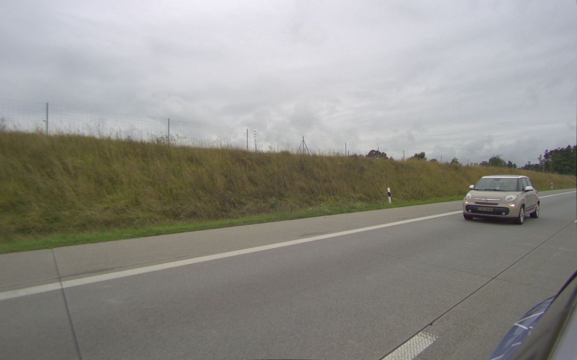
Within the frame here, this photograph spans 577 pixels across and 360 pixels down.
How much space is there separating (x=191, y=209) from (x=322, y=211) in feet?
17.7

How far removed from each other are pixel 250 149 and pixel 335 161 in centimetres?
705

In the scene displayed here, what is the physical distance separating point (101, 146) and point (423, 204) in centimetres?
1652

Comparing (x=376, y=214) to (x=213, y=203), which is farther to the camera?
(x=213, y=203)

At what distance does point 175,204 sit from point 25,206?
453 cm

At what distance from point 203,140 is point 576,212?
18271 millimetres

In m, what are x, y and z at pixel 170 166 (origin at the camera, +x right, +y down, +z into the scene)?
(-5.31, -0.44, 13.89)

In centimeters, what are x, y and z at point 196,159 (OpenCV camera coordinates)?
(-456, -87, 1550)

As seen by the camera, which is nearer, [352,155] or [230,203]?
[230,203]

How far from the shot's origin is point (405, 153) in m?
32.1

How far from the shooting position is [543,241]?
23.2 feet

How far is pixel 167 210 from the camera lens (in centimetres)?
1166

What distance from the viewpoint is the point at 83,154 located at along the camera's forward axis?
12302 millimetres

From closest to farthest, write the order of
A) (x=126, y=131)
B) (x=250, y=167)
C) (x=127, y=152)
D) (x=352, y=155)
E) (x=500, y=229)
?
1. (x=500, y=229)
2. (x=127, y=152)
3. (x=126, y=131)
4. (x=250, y=167)
5. (x=352, y=155)

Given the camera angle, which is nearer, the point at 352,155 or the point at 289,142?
the point at 289,142

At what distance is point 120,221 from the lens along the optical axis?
33.6ft

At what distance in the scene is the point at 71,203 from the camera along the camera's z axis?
10.2m

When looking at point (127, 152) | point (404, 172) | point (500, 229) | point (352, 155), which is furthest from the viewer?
point (404, 172)

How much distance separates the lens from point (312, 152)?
2287 cm

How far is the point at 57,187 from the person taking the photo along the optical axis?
34.2ft

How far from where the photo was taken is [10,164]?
33.5 ft

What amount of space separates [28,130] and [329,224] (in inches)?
490

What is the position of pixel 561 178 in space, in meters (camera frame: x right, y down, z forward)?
(73.73, 0.52, 79.36)
